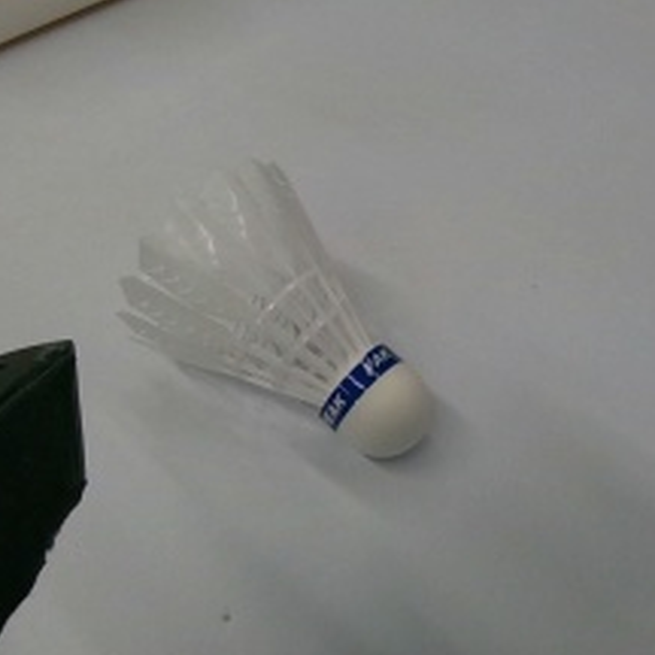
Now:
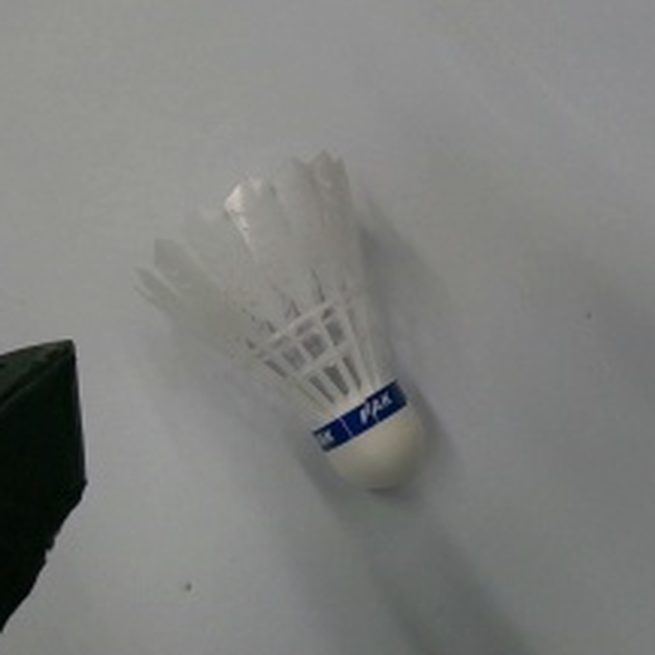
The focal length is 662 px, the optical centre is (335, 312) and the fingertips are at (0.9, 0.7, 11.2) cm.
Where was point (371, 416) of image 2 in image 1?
[375, 368]
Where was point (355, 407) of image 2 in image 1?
[357, 364]
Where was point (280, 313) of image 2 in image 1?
[268, 286]
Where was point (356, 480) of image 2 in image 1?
[373, 445]
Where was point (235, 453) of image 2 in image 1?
[241, 473]
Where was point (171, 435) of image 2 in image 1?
[171, 475]
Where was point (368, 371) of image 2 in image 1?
[358, 332]
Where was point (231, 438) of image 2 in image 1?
[235, 460]
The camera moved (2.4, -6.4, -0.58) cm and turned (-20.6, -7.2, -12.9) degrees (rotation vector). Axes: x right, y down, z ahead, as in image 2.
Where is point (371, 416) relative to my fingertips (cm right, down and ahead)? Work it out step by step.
In image 1: (375, 368)
Lens distortion: small
Without the rotation = (375, 368) rotated by (20.6, 7.2, 12.9) degrees = (476, 144)
Shift in y = 144 - 416 = -272 px
Pixels from centre = 144 - 312 = -168 px
Depth = (focal length * move down - pixels from centre * move ahead) / shift = (662 * (-6.4) - (-168) * (-0.58)) / (-272) = (-4236.8 - 97.44) / (-272) = -4334.24 / (-272) = 15.9 cm
Right of the camera = (x - centre x) * depth / focal length = (371 - 335) * 15.9 / 662 = 0.9 cm
Down from the camera = (y - centre y) * depth / focal length = (416 - 312) * 15.9 / 662 = 2.5 cm
From the fingertips = (right, down, depth) - fingertips = (0.9, 2.5, 15.9) - (0.9, 0.7, 11.2) = (0.0, 1.8, 4.7) cm
Between the fingers? no
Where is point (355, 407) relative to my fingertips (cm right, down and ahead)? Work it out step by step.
In image 1: (357, 364)
Lens distortion: small
Without the rotation = (357, 364) rotated by (20.6, 7.2, 12.9) degrees = (459, 136)
Shift in y = 136 - 407 = -271 px
Pixels from centre = 136 - 312 = -176 px
Depth = (focal length * move down - pixels from centre * move ahead) / shift = (662 * (-6.4) - (-176) * (-0.58)) / (-271) = (-4236.8 - 102.08) / (-271) = -4338.88 / (-271) = 16.0 cm
Right of the camera = (x - centre x) * depth / focal length = (355 - 335) * 16.0 / 662 = 0.5 cm
Down from the camera = (y - centre y) * depth / focal length = (407 - 312) * 16.0 / 662 = 2.3 cm
From the fingertips = (right, down, depth) - fingertips = (0.5, 2.3, 16.0) - (0.9, 0.7, 11.2) = (-0.4, 1.6, 4.8) cm
Between the fingers? no
